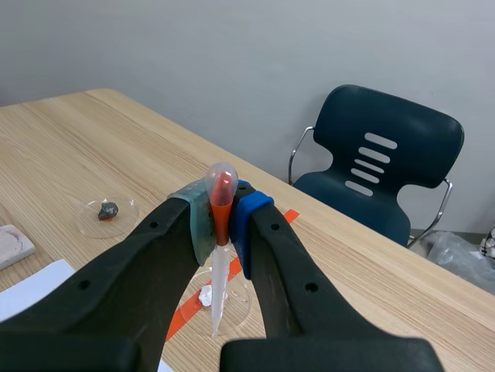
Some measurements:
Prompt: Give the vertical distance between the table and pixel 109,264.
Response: Roughly 29.5 cm

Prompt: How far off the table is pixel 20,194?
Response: Roughly 0.0 cm

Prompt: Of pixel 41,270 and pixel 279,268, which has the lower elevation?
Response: Pixel 41,270

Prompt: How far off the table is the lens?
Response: Roughly 35.5 cm

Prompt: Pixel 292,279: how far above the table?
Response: Roughly 30.0 cm

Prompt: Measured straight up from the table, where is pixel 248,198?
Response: Roughly 28.8 cm

